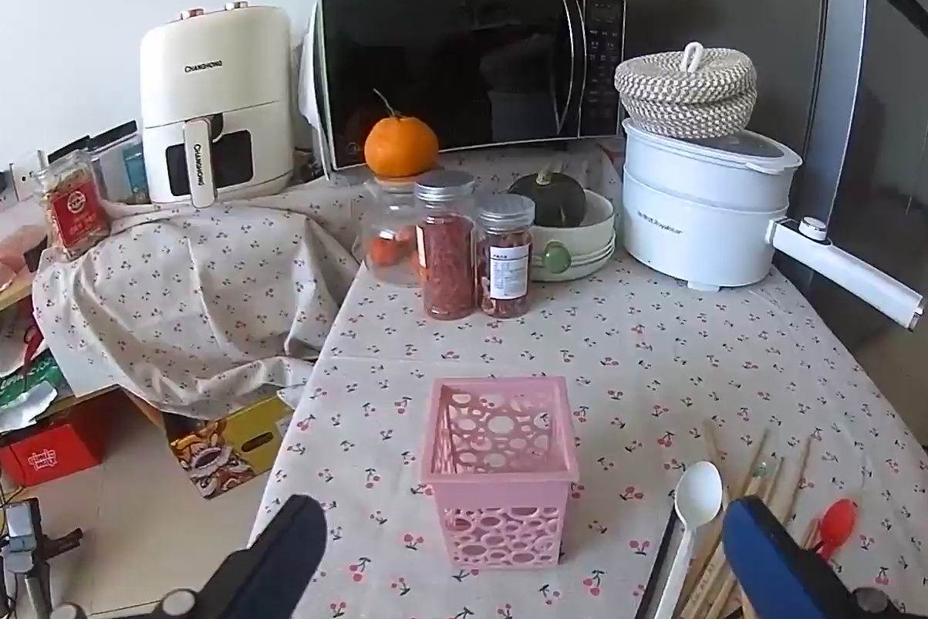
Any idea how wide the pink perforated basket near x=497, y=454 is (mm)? around 74 mm
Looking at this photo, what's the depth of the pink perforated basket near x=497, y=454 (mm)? around 304 mm
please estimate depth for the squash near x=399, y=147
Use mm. around 454 mm
